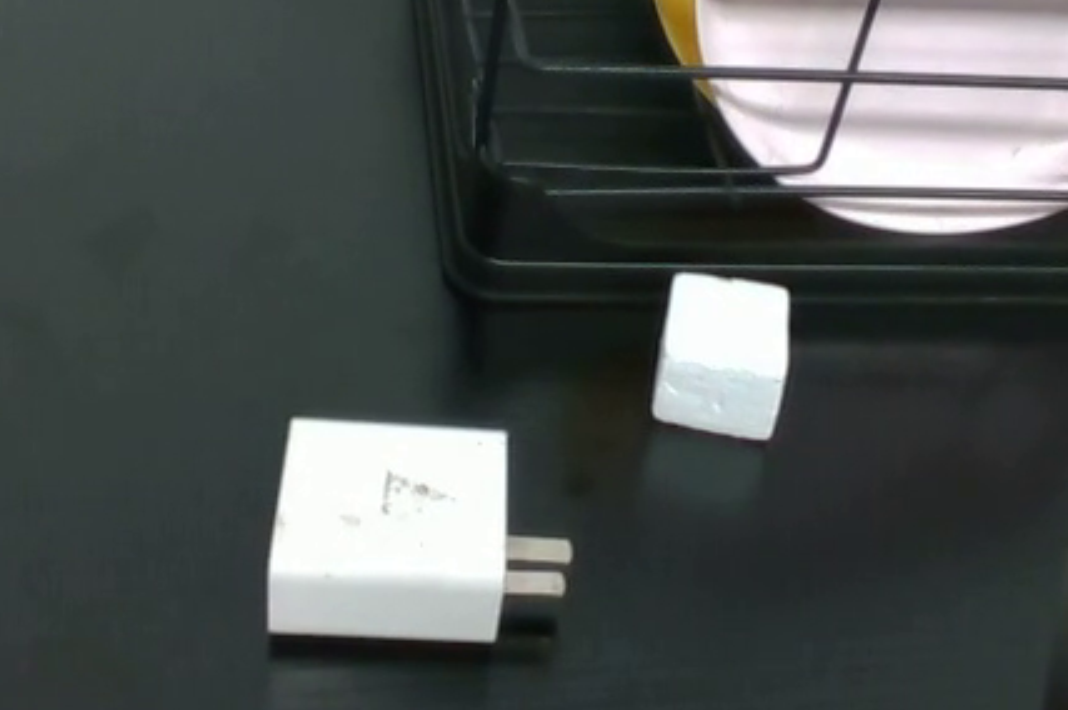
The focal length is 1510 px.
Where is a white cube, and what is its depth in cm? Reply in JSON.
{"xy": [724, 353], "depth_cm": 41.4}
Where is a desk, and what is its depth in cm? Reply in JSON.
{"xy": [126, 263], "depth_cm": 44.8}
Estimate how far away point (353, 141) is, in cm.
51.0
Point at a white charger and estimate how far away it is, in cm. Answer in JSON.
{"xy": [391, 531], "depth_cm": 34.4}
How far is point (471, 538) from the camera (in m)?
0.345
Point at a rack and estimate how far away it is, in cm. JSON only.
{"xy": [546, 178], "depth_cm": 48.6}
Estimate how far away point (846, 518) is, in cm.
40.5
